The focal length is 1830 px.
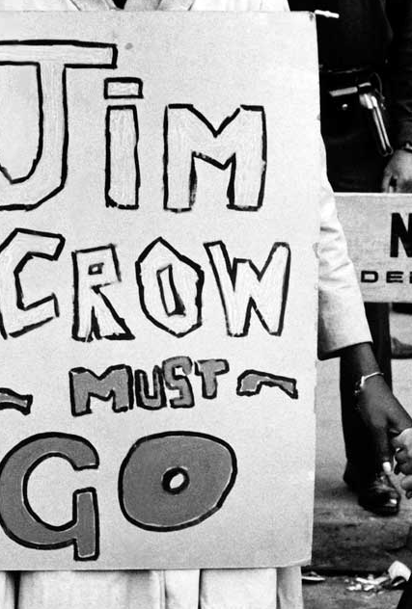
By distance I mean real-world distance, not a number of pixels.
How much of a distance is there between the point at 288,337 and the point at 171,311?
20cm

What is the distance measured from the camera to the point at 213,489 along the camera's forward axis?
117 inches

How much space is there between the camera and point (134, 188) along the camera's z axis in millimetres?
2937

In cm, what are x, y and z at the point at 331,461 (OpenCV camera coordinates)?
(43, 53, 619)

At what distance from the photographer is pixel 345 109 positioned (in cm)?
577

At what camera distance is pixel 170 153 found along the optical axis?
2932 millimetres

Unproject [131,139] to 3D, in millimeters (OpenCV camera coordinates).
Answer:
(-118, -263, 2929)

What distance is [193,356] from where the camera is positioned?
2958 millimetres

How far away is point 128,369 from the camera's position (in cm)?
295

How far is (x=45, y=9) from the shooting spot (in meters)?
2.92

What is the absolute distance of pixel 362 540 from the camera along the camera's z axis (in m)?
5.47

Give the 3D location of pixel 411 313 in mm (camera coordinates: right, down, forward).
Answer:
(1031, 46, 9185)

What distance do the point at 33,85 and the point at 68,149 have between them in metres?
0.12

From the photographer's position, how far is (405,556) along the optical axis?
5.49 meters
